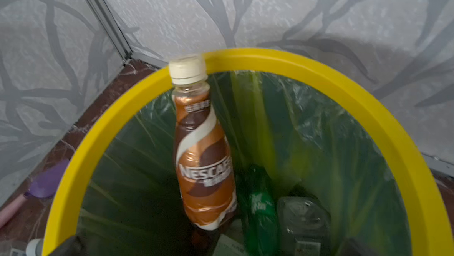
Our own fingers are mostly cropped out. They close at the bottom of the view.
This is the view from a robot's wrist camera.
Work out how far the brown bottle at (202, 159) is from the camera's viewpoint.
220 millimetres
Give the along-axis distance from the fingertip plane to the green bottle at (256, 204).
178 millimetres
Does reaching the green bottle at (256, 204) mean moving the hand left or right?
right
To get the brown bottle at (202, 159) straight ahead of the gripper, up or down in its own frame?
down
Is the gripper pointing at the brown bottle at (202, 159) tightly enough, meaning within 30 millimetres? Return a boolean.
false
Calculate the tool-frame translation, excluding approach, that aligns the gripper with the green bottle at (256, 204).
right 56 millimetres; down 171 millimetres
